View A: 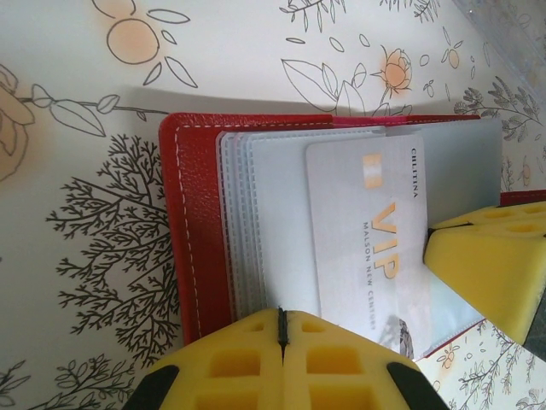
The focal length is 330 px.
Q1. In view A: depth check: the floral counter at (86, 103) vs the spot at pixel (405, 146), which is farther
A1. The spot at pixel (405, 146)

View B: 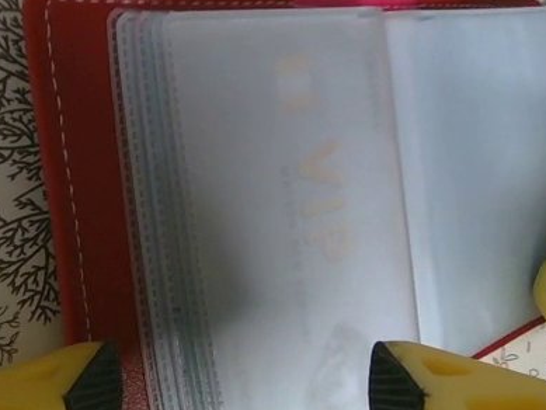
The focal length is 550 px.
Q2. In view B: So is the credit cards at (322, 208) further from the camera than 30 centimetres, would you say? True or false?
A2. False

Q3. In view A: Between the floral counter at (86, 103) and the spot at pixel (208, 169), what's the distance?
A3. 3.2 centimetres

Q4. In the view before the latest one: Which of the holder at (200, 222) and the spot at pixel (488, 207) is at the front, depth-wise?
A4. The holder at (200, 222)

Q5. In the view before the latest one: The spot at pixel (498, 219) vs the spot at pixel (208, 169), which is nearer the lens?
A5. The spot at pixel (208, 169)

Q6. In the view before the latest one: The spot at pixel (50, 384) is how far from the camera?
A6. 7.4 centimetres

